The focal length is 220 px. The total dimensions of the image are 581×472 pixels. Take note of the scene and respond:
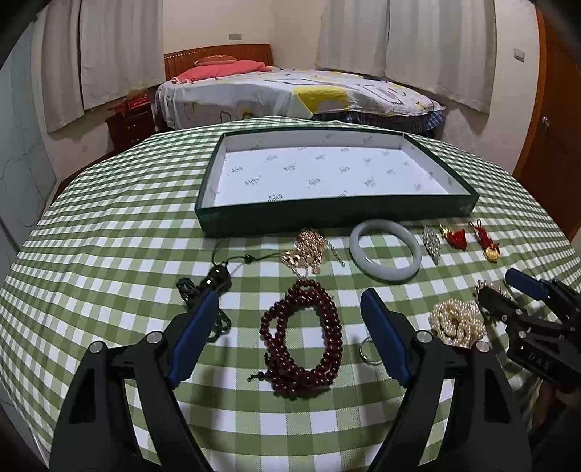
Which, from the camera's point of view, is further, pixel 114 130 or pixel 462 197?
pixel 114 130

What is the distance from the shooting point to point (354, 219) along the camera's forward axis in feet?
0.683

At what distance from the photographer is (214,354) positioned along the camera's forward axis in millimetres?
123

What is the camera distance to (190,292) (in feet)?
0.451

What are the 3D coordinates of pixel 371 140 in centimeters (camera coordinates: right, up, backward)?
(14.6, 17.0, -36.1)

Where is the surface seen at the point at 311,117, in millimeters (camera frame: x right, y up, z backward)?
(60, 331, -570)

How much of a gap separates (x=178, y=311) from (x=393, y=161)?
0.362m

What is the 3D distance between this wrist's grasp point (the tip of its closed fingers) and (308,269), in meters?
0.048

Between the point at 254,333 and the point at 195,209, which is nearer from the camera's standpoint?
the point at 254,333

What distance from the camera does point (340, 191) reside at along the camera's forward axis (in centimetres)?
25.6

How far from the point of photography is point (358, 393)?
0.345 feet

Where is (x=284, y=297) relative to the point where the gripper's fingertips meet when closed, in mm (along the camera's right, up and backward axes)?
(-4, -10, -23)

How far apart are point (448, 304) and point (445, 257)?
65 mm

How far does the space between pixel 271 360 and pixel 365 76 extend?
6.942ft

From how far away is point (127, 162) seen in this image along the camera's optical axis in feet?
1.175

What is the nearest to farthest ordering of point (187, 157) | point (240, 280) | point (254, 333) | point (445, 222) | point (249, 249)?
point (254, 333)
point (240, 280)
point (249, 249)
point (445, 222)
point (187, 157)

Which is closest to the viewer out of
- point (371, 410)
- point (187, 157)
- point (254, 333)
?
point (371, 410)

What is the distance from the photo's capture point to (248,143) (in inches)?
13.46

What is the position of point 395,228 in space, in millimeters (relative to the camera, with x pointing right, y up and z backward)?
(103, 6, -202)

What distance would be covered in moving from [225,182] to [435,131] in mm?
1818

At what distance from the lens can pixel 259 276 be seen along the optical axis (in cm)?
17.1

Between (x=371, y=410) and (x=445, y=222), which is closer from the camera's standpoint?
(x=371, y=410)

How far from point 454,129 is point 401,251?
1758 mm

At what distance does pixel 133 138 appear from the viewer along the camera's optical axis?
155.4cm

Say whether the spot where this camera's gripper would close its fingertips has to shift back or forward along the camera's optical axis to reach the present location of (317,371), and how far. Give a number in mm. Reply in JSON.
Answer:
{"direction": "back", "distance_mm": 21}

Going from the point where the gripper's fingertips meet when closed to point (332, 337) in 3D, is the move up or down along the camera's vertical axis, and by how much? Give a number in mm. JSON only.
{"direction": "down", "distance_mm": 31}

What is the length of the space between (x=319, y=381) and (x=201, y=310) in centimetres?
7.4
